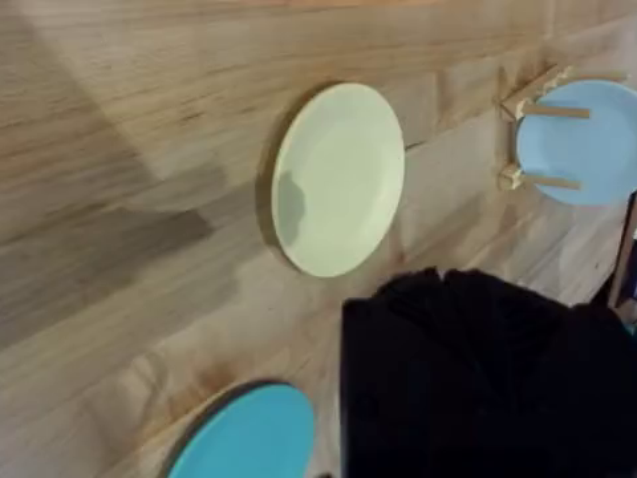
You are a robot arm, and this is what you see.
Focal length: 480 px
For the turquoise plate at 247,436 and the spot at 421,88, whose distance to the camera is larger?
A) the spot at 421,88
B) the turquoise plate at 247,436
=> A)
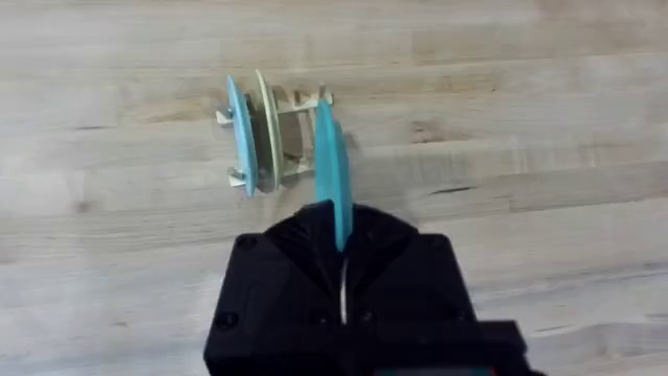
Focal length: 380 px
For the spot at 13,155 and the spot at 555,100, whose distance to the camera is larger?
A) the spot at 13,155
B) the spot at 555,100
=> B)
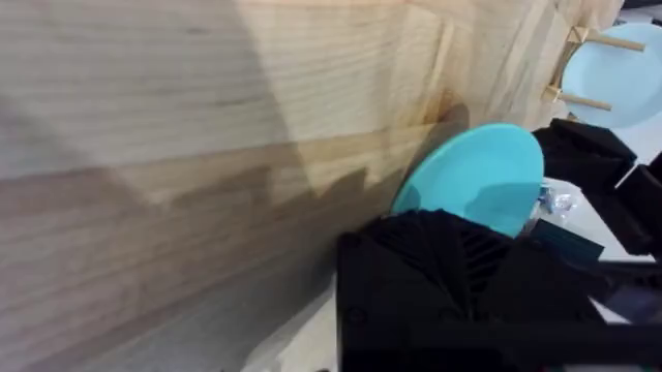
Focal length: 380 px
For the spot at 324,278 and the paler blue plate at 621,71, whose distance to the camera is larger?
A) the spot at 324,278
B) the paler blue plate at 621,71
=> B)
